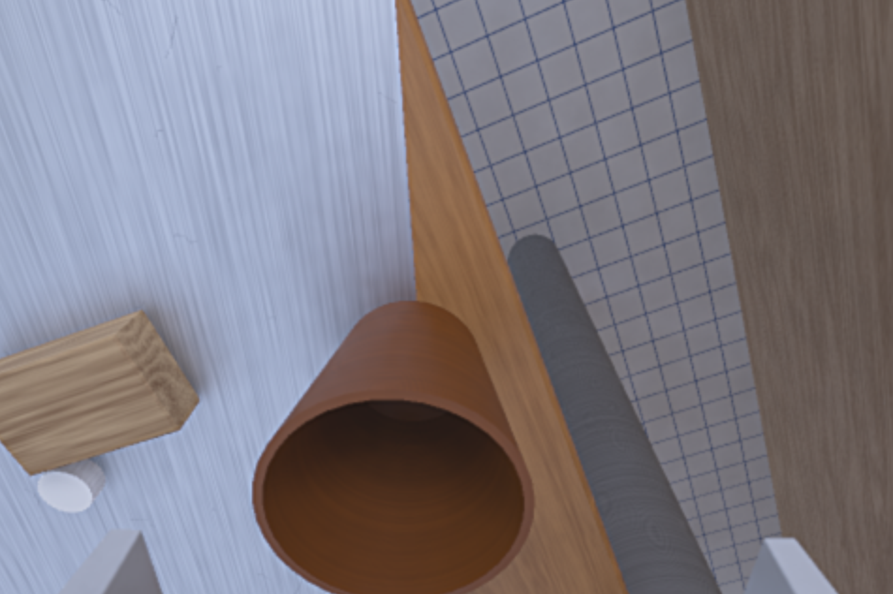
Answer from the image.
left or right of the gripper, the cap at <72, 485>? left
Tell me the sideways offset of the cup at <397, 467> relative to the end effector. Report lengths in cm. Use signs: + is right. -2.3
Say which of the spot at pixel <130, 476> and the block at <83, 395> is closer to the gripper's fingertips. block at <83, 395>
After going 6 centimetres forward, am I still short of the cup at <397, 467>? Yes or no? Yes
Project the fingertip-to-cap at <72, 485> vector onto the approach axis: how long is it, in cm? 13.4
